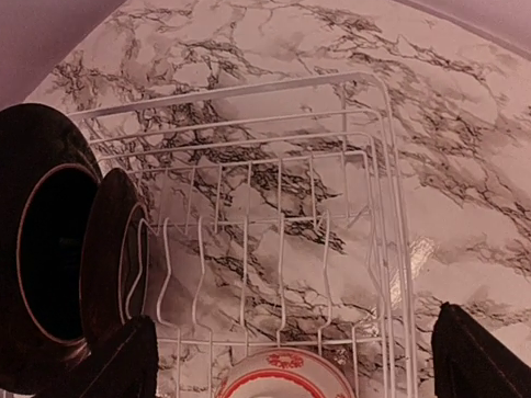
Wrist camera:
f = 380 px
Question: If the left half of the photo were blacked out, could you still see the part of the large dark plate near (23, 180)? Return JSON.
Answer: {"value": "no"}

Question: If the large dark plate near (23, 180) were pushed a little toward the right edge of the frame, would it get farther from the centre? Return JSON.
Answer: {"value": "no"}

